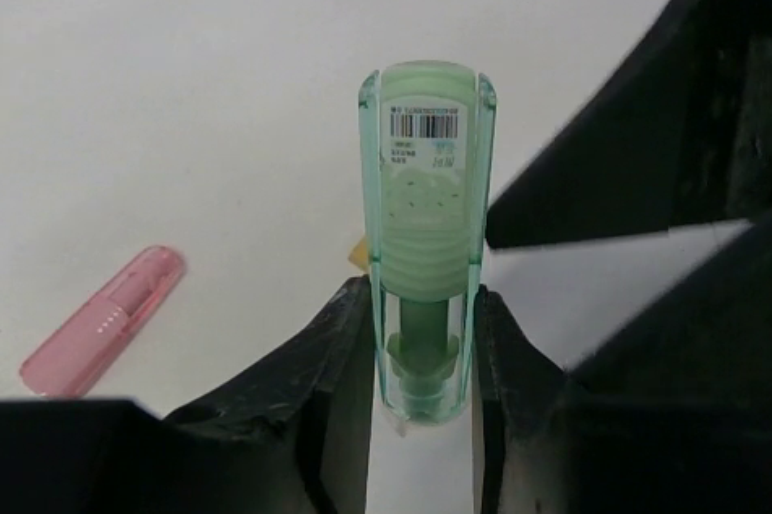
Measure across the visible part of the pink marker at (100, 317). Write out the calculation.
Physical size ≈ 2.6 cm
Opposite edges: (86, 303), (126, 343)
Apparent size = √((126 − 86)² + (343 − 303)²) = 57 px
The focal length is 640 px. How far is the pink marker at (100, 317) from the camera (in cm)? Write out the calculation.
Depth = focal length × physical size ÷ apparent size = 640 × 2.6 ÷ 57 = 29.2 cm
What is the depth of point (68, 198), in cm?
31.8
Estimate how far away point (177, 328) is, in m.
0.311
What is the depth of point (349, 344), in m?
0.105
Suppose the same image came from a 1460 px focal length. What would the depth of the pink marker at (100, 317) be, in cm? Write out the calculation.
Depth = focal length × physical size ÷ apparent size = 1460 × 2.6 ÷ 57 = 66.6 cm
